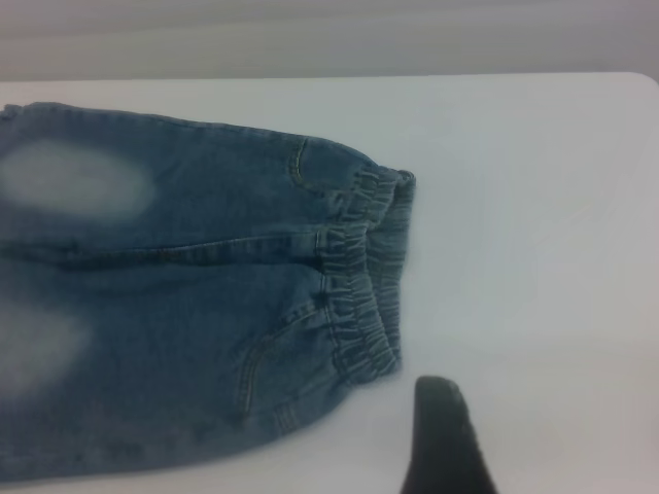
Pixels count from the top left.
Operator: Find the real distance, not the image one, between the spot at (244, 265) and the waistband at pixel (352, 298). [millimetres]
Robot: 101 millimetres
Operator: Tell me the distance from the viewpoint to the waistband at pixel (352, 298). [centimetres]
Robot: 50.3 centimetres
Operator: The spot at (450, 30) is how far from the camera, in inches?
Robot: 29.8 inches
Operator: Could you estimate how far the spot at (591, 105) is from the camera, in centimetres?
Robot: 64.8 centimetres
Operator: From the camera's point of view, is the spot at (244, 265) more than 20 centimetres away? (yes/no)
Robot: yes
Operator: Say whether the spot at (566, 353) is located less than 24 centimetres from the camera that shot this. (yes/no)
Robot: no
